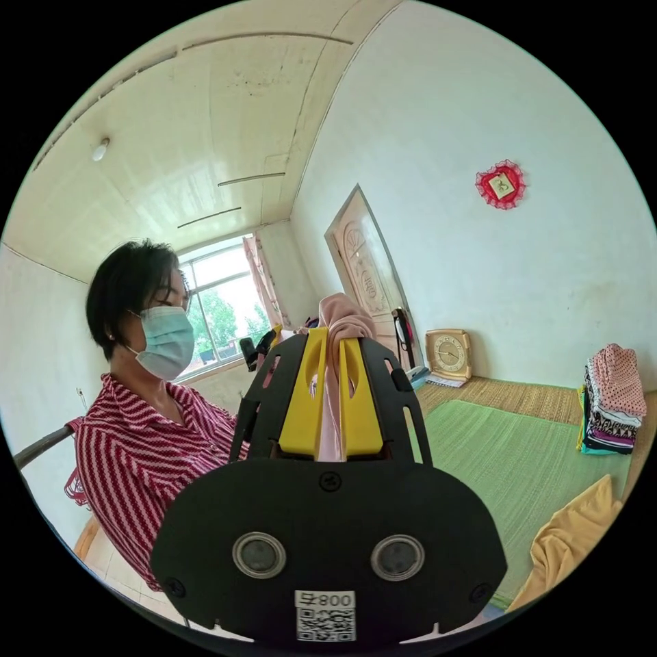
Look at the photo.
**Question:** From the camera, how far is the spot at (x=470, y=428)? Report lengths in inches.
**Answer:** 26.4 inches.

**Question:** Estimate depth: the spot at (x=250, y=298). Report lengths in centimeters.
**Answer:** 294.4 centimeters.

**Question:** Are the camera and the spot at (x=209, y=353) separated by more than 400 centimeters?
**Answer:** No.

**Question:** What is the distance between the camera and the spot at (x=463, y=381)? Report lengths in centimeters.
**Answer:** 99.0 centimeters.

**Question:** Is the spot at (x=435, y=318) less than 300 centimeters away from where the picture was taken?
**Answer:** Yes.

